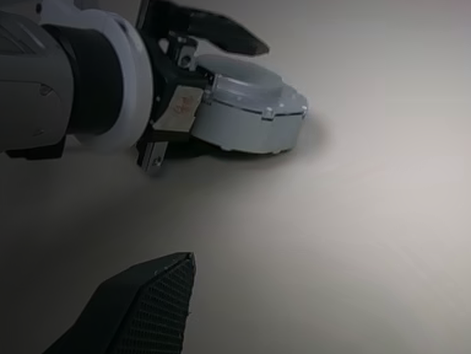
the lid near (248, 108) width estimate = 6 centimeters
